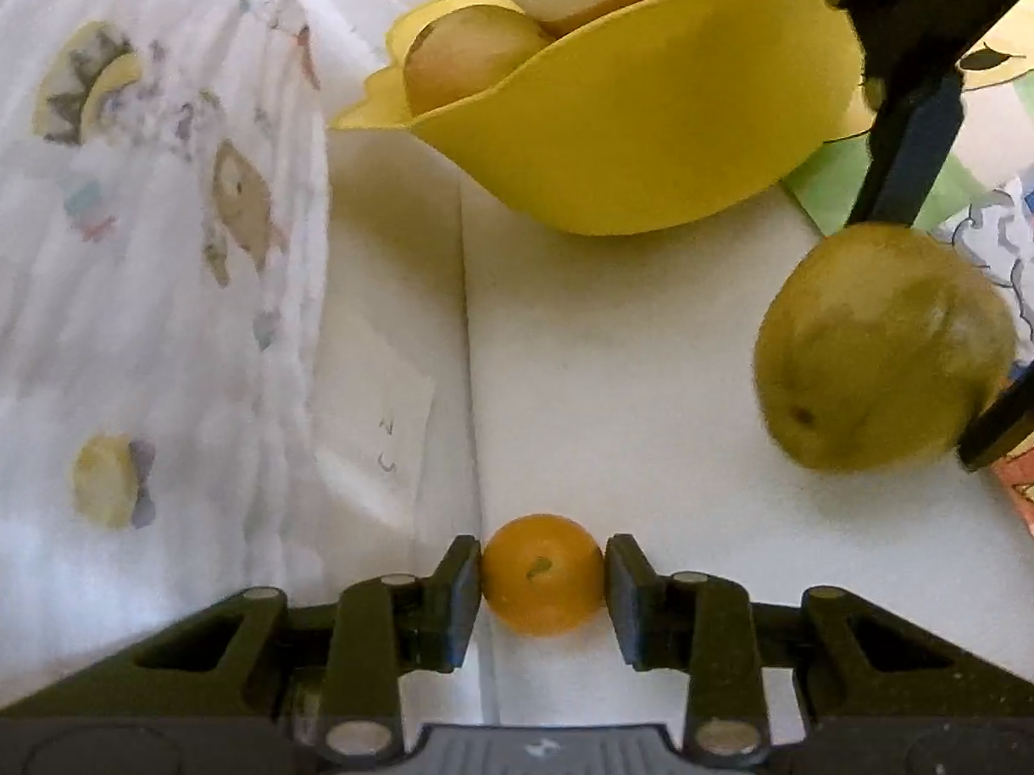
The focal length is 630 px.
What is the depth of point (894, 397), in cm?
10.2
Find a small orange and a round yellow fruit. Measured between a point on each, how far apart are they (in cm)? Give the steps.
Small orange: at (540, 566), depth ≈ 14.3 cm
Round yellow fruit: at (884, 345), depth ≈ 10.0 cm
Gap across the image ≈ 7.8 cm
Depth gap = 14.3 − 10.0 = 4.3 cm
Total distance = √(gap across the image² + depth gap²) = √(7.8² + 4.3²) = 8.9 cm
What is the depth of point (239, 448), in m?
0.098
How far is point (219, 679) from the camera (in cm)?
6.6
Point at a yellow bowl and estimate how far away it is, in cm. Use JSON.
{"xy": [681, 103], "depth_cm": 15.5}
